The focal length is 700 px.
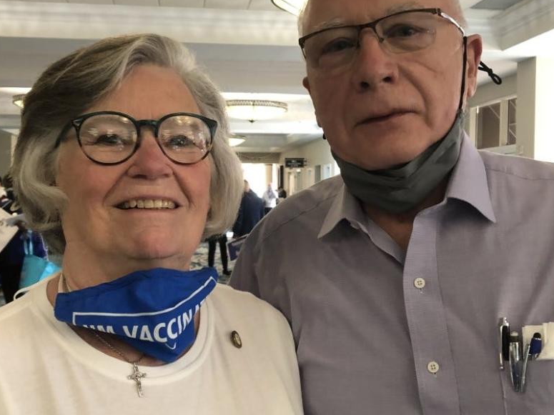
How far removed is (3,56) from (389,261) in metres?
10.2

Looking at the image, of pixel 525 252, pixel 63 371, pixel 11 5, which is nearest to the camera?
pixel 63 371

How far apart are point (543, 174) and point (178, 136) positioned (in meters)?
0.74

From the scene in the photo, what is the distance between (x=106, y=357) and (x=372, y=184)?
1.92 feet

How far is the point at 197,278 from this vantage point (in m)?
1.20

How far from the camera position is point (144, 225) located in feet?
3.83

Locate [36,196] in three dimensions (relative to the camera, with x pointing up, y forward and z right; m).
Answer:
(0.02, 1.26, -0.43)

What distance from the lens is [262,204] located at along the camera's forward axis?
1302 centimetres

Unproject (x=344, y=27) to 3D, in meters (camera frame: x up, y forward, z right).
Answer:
(0.35, 1.39, 0.13)

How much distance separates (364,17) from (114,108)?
1.71 feet

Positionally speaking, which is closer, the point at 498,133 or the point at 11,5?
the point at 11,5

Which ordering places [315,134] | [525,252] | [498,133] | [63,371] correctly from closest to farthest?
1. [63,371]
2. [525,252]
3. [498,133]
4. [315,134]

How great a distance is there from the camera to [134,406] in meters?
1.10

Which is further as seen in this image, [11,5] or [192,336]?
[11,5]

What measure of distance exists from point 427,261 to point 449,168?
0.19 metres

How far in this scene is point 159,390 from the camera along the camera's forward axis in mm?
1130

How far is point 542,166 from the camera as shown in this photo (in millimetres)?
1432

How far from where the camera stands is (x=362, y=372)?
1.30 meters

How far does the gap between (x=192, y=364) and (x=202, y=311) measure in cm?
14

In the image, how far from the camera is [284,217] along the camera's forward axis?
1.61m

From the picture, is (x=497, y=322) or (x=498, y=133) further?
(x=498, y=133)

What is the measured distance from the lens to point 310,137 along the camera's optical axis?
23879 millimetres

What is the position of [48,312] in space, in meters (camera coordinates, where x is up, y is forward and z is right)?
(-0.17, 1.16, -0.38)
